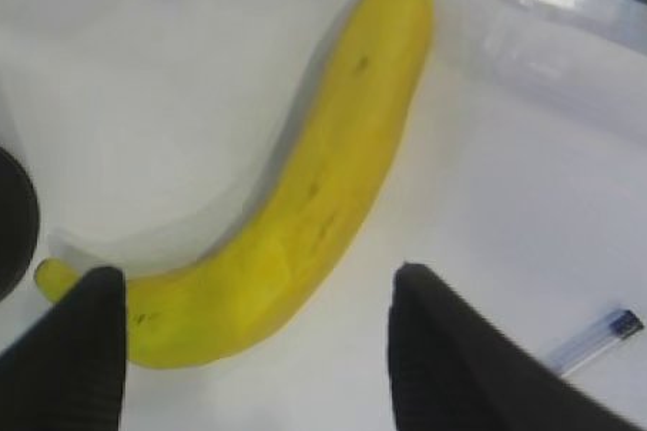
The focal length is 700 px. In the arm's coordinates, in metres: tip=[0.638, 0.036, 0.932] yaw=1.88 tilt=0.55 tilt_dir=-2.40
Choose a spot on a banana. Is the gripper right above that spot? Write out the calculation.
Banana: at (335, 183)
Going straight down, the gripper lands at: (352, 264)
Gap right in the picture ≈ -0.002 m
Gap up in the picture ≈ 0.029 m
Picture right, in the arm's axes = (cos(yaw), sin(yaw)) = (cos(1.88), sin(1.88)) = (-0.304, 0.953)
Picture up, in the arm's axes = (-sin(yaw), cos(yaw)) = (-0.953, -0.304)
Move = gap right × picture right + gap up × picture up = -0.002 × (-0.304, 0.953) + 0.029 × (-0.953, -0.304) = (-0.027, -0.011) m
Goal = tip + move = (0.638, 0.036) + (-0.027, -0.011) = (0.611, 0.025) m
Length of the move = √((-0.027)² + (-0.011)²) = 0.029 m
Lined up (within 0.02 m)? 0.029 ≥ 0.02, so no
